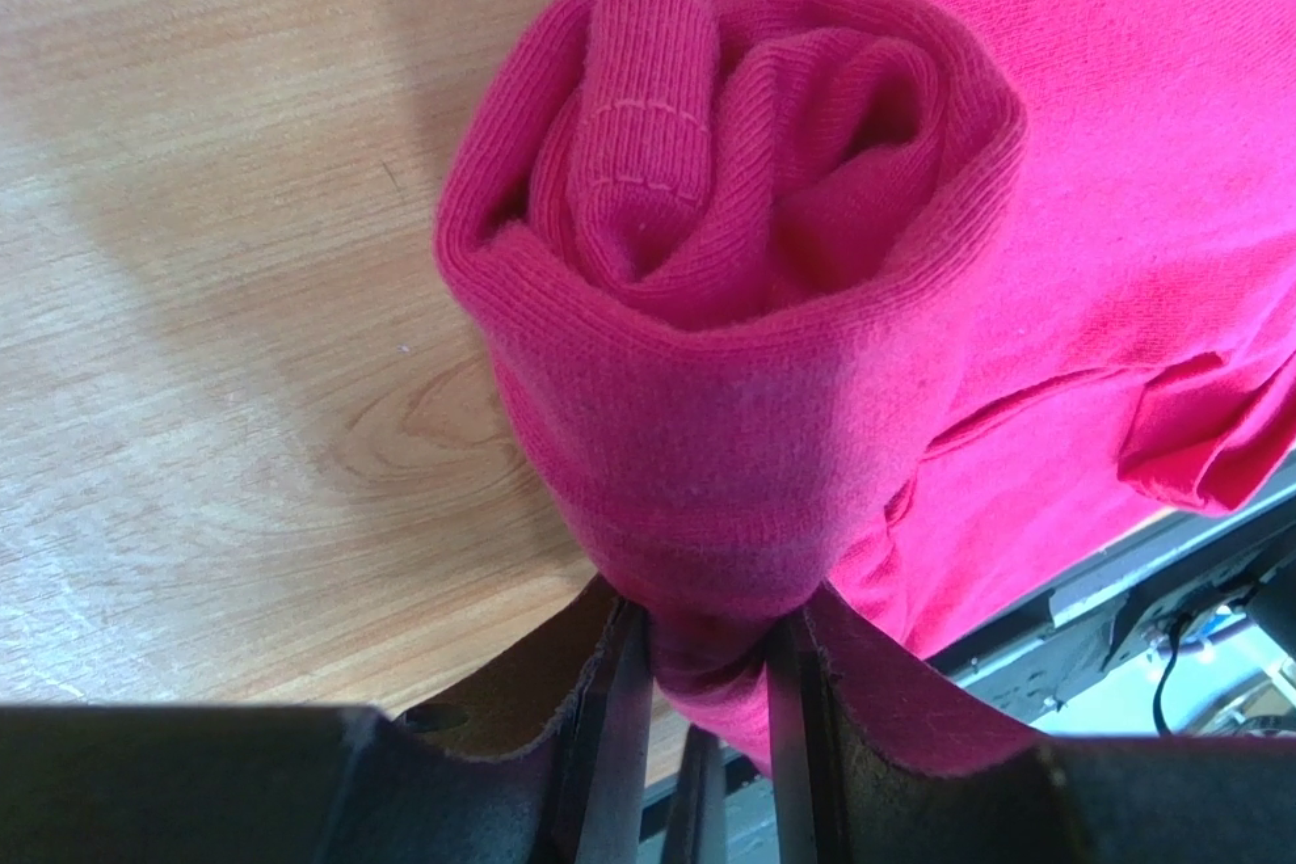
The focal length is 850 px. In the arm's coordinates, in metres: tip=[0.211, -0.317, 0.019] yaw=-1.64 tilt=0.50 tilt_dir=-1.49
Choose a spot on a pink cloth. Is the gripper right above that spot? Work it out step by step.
Pink cloth: pixel (934, 249)
Going straight down, the gripper lands at: (686, 515)
Offset right in the picture: about 0.013 m
Offset up in the picture: about 0.072 m
Picture right, in the arm's axes = (cos(yaw), sin(yaw)) = (cos(-1.64), sin(-1.64)) = (-0.069, -0.998)
Picture up, in the arm's axes = (-sin(yaw), cos(yaw)) = (0.998, -0.069)
Move = offset right * picture right + offset up * picture up = 0.013 * (-0.069, -0.998) + 0.072 * (0.998, -0.069) = (0.071, -0.018) m
Goal = tip + move = (0.211, -0.317) + (0.071, -0.018) = (0.282, -0.335) m
Distance to move = sqrt(0.071^2 + (-0.018)^2) = 0.073 m
Lined up (within 0.02 m)? 0.073 >= 0.02, so no
